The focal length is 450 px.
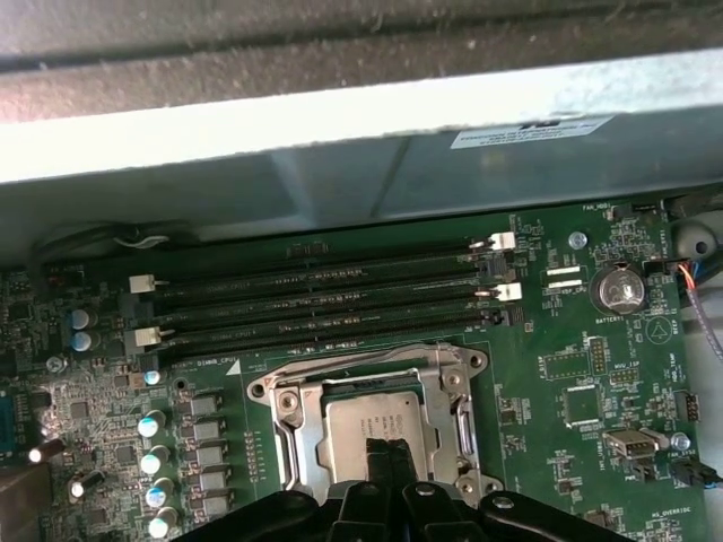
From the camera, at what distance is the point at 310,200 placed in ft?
0.46

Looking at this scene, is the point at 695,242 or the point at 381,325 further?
the point at 695,242

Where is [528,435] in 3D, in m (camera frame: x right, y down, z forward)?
(0.073, 0.070, 0.194)

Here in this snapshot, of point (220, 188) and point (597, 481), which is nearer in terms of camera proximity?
point (220, 188)

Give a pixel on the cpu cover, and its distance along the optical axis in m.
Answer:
(296, 410), 0.185 m

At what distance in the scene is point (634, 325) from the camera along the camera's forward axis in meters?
0.20

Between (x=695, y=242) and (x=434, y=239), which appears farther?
(x=695, y=242)

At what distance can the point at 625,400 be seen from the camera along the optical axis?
0.20m

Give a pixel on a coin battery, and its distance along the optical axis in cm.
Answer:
[620, 288], 19.2 cm

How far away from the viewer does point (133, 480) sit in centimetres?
18.6

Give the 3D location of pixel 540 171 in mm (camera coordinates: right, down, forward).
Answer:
(52, -31, 130)

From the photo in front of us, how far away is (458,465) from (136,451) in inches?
5.34

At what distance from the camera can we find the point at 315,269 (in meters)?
0.19

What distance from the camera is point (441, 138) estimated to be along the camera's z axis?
0.285 feet

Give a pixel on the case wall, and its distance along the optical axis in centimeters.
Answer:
[340, 125], 4.4 centimeters

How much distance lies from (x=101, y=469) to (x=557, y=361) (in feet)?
0.66

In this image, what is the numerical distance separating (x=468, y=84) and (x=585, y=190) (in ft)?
0.50

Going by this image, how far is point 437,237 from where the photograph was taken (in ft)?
0.64

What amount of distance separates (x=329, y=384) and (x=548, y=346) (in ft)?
0.32

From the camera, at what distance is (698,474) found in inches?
7.25
